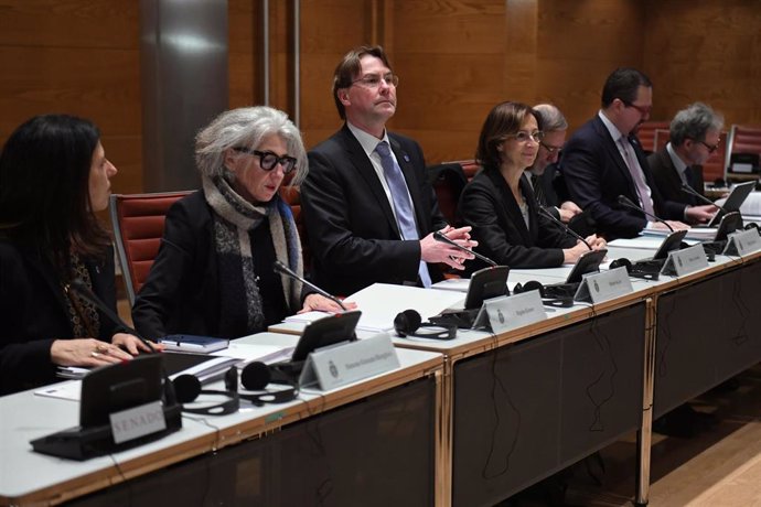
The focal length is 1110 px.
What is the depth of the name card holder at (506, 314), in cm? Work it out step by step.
Opposite edges: (474, 323), (544, 305)
True size ≈ 18.1 cm
Size in pixels = √((544 - 474)² + (323 - 305)²) = 72 px
Distance = focal length × true size / size in pixels = 1110 × 18.1 / 72 = 279.0 cm
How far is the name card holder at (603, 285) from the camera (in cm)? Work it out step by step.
Opposite edges: (574, 297), (631, 283)
True size ≈ 17.0 cm
Size in pixels = √((631 - 574)² + (297 - 283)²) = 59 px
Distance = focal length × true size / size in pixels = 1110 × 17.0 / 59 = 319.8 cm
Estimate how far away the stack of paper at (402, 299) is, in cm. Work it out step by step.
Opposite edges: (358, 323), (465, 295)
True size ≈ 29.5 cm
Size in pixels = √((465 - 358)² + (323 - 295)²) = 111 px
Distance = focal length × true size / size in pixels = 1110 × 29.5 / 111 = 295.0 cm
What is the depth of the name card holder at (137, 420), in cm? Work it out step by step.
Opposite edges: (111, 430), (164, 415)
True size ≈ 8.8 cm
Size in pixels = √((164 - 111)² + (430 - 415)²) = 55 px
Distance = focal length × true size / size in pixels = 1110 × 8.8 / 55 = 177.6 cm
